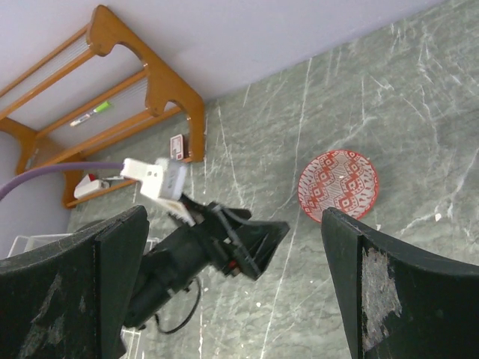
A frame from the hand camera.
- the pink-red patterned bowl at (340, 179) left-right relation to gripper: right
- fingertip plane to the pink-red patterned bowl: 22.0 cm
